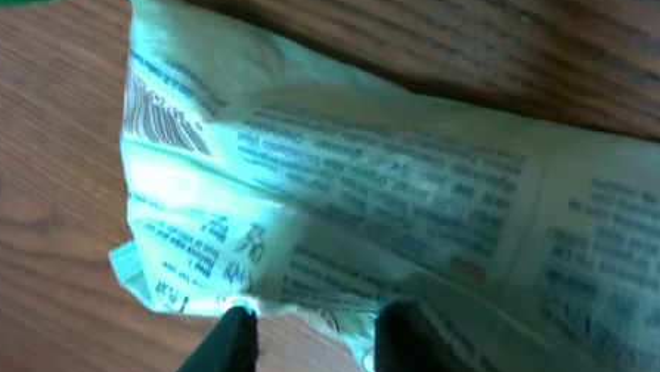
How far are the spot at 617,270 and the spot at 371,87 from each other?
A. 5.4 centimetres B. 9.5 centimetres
A
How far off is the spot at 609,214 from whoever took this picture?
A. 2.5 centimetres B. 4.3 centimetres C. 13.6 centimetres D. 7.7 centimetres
D
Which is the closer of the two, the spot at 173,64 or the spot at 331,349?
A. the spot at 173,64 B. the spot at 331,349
A
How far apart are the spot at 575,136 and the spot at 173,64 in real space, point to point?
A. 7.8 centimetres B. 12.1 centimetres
A
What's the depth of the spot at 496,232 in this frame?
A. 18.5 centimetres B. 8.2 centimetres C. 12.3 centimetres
B
